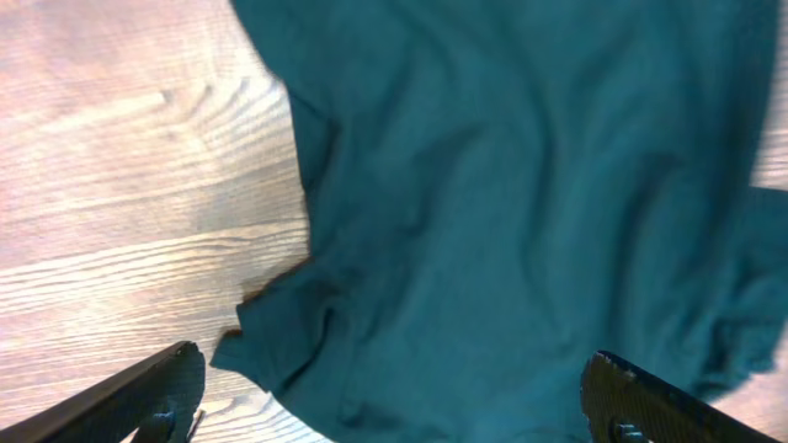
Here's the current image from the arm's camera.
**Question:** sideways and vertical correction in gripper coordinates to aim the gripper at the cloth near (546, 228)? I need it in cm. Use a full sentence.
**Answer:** The in-plane displacement from the gripper axis to the cloth near (546, 228) amounts to 14.0 cm right and 9.7 cm down.

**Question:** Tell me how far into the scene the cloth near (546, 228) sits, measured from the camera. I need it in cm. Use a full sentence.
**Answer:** The camera sees the cloth at a depth of 37.2 cm.

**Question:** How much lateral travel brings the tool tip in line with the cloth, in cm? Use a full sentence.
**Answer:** The arm's lateral step to align the jaws with the cloth is 14.0 cm right.

